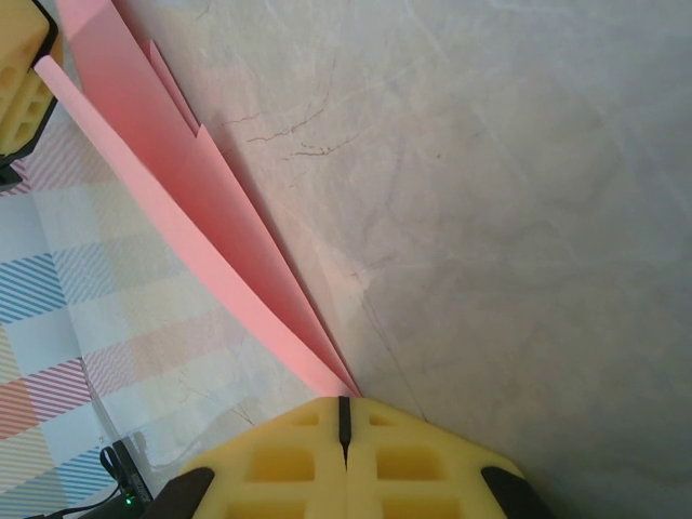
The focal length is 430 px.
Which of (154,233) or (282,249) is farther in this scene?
(154,233)

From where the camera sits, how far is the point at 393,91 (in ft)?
0.21

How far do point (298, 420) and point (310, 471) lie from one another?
10mm

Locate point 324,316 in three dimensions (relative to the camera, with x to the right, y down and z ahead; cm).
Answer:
(-0.4, 1.2, 9.4)

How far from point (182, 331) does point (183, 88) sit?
105mm

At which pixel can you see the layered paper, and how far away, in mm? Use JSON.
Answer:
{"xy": [184, 205], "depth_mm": 123}

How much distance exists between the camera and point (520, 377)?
0.197 ft

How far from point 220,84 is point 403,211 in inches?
2.44

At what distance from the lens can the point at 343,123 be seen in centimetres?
7.3

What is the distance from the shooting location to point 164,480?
340mm

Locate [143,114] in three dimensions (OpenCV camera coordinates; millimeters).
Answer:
(-61, -46, 131)

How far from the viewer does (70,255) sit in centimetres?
40.7

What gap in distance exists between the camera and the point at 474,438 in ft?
0.23

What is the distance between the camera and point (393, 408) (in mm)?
84

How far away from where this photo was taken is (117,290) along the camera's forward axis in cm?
27.0

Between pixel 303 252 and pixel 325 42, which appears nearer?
pixel 325 42

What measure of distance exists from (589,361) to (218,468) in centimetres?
5.3

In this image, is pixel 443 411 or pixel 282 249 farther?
pixel 282 249
